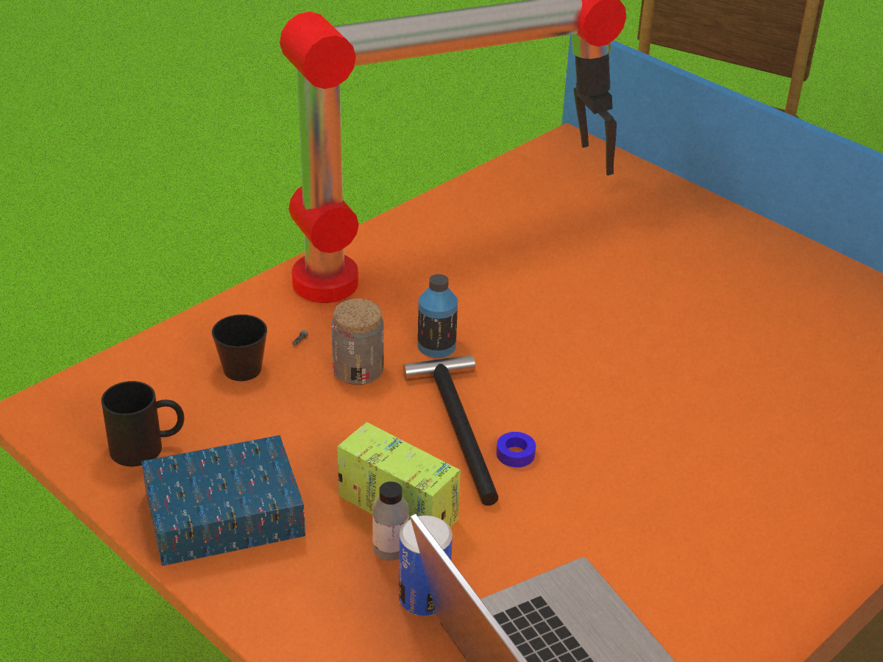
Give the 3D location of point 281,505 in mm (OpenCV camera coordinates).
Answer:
(-213, 232, 1826)

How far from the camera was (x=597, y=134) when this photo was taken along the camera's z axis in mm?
2771

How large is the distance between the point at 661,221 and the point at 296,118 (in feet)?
6.05

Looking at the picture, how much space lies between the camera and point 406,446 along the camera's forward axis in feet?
6.15

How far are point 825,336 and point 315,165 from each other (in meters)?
0.88

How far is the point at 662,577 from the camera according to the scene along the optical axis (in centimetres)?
182.4

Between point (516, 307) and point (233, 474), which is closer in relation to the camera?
point (233, 474)

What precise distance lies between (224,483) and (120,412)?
0.772 feet

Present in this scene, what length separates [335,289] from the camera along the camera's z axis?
228.0 cm

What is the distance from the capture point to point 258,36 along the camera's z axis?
4.56m

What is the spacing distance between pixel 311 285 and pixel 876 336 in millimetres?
937

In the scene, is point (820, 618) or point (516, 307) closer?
point (820, 618)

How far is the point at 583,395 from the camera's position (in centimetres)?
212.2

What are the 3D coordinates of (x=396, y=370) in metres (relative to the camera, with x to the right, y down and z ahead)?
(-0.071, 0.062, 2.159)

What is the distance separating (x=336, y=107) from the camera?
2.12m

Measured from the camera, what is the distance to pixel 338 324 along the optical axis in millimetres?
2068

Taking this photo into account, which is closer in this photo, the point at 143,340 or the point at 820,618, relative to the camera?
the point at 820,618
